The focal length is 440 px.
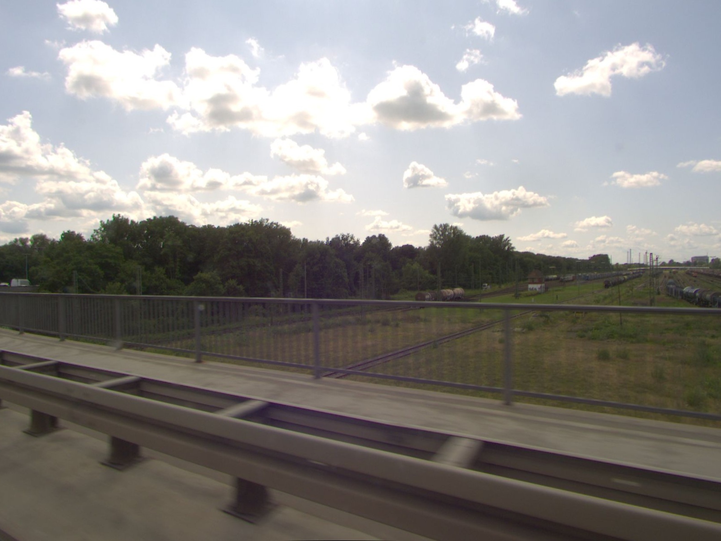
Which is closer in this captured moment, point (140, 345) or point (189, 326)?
point (189, 326)

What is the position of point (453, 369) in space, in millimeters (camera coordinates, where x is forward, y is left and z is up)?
(44534, -9167, -9536)

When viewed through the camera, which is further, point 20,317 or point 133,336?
point 20,317

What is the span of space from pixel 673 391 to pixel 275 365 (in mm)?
35736

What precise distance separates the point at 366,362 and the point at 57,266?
202ft

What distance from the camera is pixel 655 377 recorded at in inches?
1608

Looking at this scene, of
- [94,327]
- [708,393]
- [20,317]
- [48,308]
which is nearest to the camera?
[94,327]

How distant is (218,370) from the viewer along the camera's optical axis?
44.8 meters

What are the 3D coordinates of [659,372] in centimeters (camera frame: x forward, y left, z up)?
(4306, -2808, -924)

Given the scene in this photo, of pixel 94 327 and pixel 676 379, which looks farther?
pixel 676 379

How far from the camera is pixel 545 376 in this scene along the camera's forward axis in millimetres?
41866

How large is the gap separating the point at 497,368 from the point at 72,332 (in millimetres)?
42174

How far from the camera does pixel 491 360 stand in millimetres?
49318

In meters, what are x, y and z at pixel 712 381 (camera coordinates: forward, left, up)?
(37.91, -28.96, -8.81)

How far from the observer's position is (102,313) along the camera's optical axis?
8.56m

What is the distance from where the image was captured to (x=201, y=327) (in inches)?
270

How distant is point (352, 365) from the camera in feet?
159

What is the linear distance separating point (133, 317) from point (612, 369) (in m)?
46.9

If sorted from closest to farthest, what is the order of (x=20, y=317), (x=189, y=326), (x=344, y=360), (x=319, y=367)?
(x=189, y=326)
(x=20, y=317)
(x=319, y=367)
(x=344, y=360)

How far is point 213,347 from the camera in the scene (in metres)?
6.80

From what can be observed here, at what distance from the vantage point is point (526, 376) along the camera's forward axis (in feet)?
137

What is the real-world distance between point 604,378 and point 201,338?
42.4 m

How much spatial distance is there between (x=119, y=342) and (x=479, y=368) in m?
41.5
